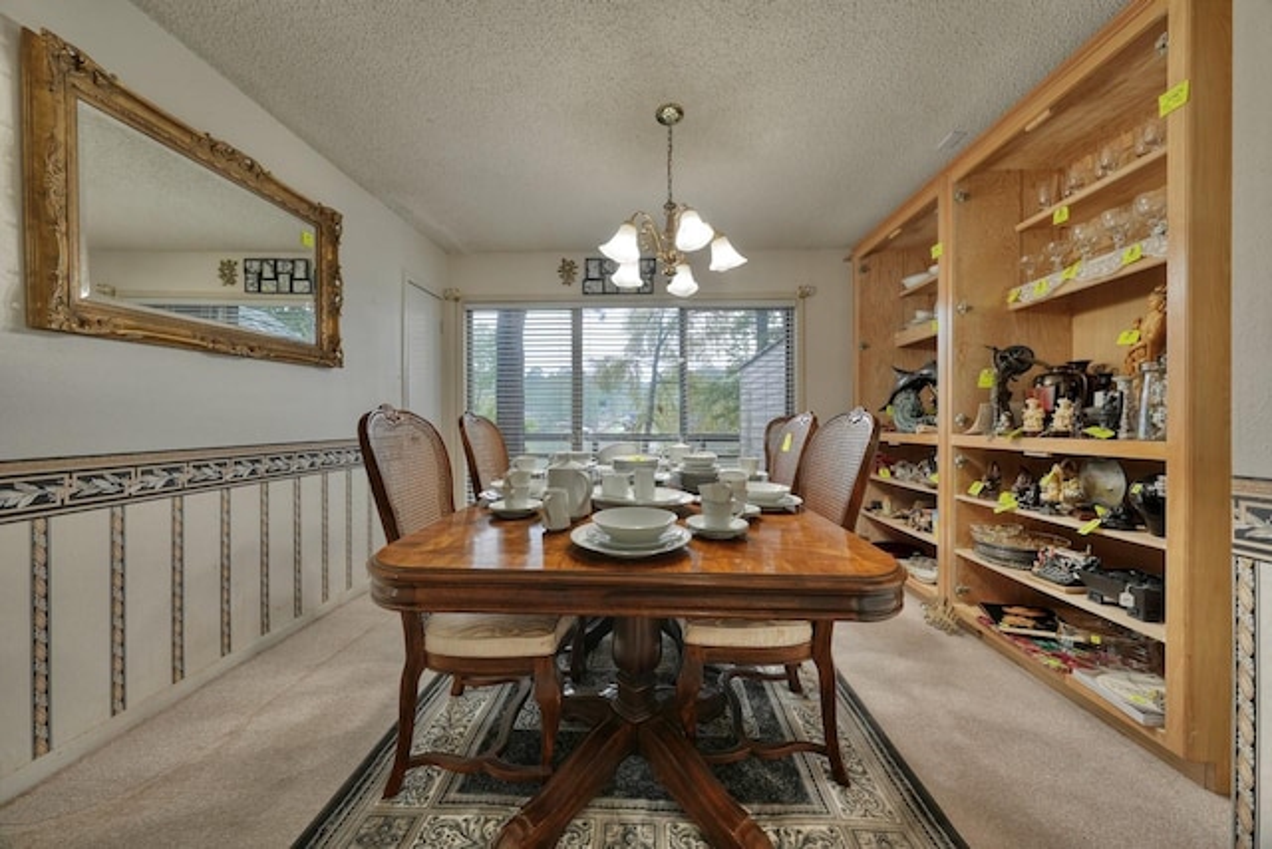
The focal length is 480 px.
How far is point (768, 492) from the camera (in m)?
1.452
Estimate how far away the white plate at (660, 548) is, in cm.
98.8
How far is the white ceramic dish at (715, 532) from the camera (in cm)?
108.2
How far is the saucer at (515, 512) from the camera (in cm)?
133.1
